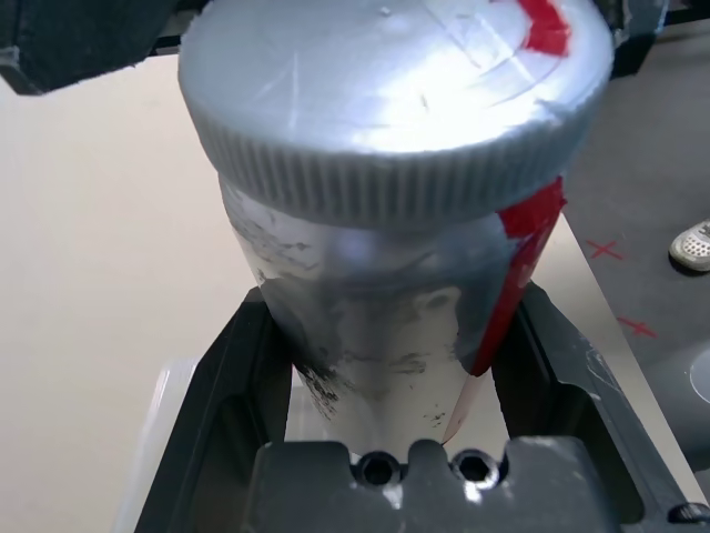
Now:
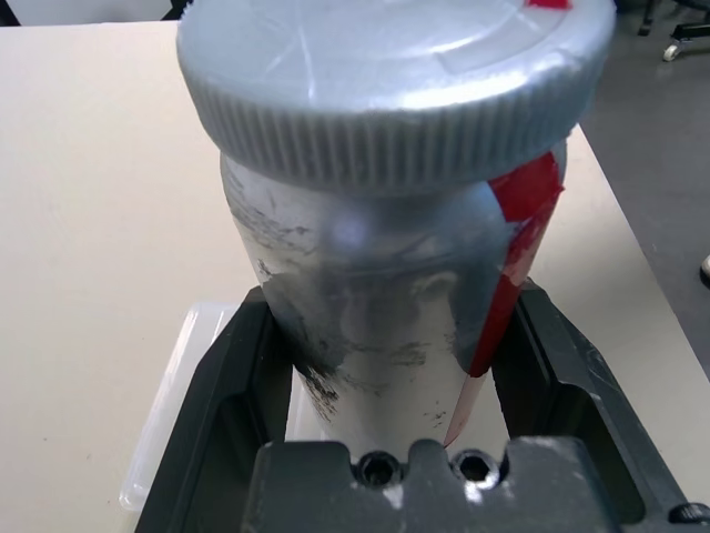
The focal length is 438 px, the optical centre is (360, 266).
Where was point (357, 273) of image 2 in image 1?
moved
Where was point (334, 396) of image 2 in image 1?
on the gripper
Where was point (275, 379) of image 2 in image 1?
on the gripper
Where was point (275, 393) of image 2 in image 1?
on the gripper
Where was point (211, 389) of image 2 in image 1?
on the gripper
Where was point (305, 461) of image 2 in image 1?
on the gripper
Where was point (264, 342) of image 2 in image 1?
on the gripper
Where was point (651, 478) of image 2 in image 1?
on the gripper
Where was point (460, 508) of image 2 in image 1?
on the gripper
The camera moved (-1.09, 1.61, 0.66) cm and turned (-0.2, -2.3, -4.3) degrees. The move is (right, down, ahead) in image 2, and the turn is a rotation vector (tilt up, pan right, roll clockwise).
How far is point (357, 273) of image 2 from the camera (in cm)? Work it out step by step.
In image 1: it moved, so can't triangulate
Depth ≈ 7.1 cm
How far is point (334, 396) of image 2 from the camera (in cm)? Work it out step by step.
In image 1: it moves with the camera, so can't triangulate
Depth ≈ 11.2 cm
